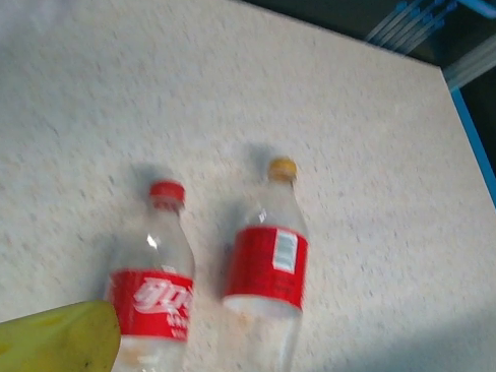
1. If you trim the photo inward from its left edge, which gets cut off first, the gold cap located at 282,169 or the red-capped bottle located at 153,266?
the red-capped bottle
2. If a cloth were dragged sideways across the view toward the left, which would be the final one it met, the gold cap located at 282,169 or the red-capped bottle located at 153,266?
the red-capped bottle
